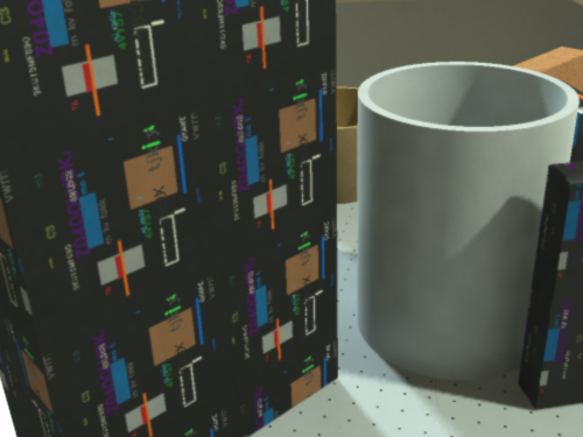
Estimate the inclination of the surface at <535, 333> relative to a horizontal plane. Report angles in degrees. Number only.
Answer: 90
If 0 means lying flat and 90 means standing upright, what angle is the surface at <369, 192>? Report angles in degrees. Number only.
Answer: 90
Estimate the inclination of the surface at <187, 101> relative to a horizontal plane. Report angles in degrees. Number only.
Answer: 90
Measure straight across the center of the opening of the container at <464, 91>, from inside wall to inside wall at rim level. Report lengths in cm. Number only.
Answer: 9
